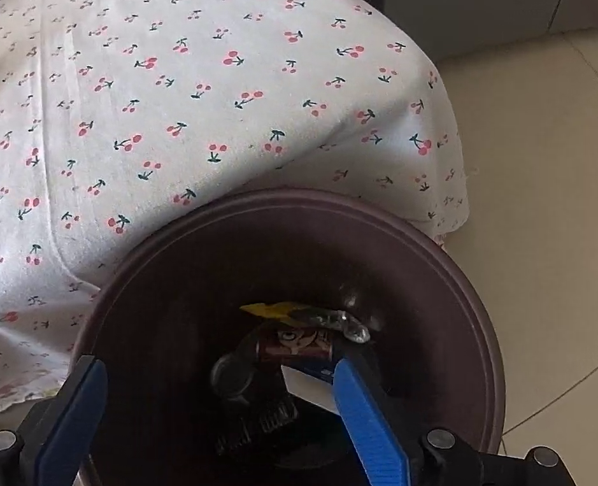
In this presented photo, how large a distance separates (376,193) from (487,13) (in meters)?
0.44

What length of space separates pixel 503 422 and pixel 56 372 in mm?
368

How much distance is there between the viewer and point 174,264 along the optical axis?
241mm

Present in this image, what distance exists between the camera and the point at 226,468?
0.30m

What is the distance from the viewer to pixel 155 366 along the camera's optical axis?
27.5 cm

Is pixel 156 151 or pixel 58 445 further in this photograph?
pixel 156 151

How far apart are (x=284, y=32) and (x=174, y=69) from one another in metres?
0.08

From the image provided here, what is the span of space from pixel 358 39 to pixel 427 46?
0.34m

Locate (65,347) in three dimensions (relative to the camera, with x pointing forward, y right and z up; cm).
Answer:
(25.9, -18.0, -8.2)

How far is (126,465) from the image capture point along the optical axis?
0.21 m

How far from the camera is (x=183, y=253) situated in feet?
0.78

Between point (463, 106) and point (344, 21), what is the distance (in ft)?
1.31

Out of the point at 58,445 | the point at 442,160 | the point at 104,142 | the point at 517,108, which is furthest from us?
the point at 517,108

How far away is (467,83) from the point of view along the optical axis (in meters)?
0.58

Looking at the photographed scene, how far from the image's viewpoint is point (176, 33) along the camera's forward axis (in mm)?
254

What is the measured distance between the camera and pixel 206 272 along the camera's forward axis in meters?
0.27

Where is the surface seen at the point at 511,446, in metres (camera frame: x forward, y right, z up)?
(0.415, 0.296, -0.258)

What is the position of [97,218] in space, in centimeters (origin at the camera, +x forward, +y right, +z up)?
(19.5, -11.0, 1.4)

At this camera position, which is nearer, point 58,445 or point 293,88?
point 58,445

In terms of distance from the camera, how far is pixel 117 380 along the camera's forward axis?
0.772 ft

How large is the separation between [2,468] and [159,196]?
0.17m

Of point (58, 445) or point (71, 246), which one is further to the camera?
point (71, 246)

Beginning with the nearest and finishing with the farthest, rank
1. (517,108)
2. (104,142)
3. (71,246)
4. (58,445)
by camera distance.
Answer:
(58,445) < (71,246) < (104,142) < (517,108)
